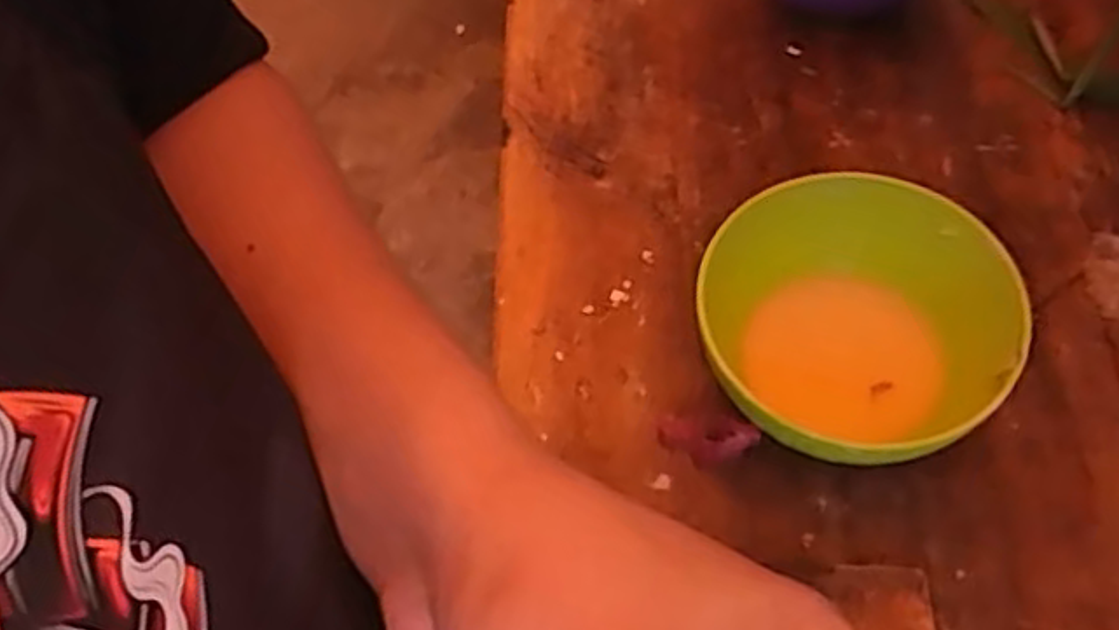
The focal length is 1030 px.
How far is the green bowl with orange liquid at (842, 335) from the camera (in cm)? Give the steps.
Edges: (694, 314), (1032, 314)
Physical span ≈ 16.5 cm
Span in pixels = 1032 - 694 = 338 px
Distance = focal length × physical span / span in pixels = 1030 × 16.5 / 338 = 50.3 cm
